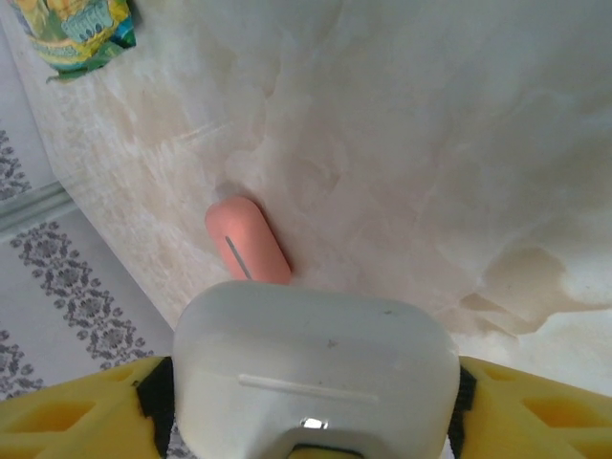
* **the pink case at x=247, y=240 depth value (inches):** 8
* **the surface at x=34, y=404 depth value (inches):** 3
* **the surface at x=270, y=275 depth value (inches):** 8
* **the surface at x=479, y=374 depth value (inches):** 3
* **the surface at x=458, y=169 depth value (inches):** 4
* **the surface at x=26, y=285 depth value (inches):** 22
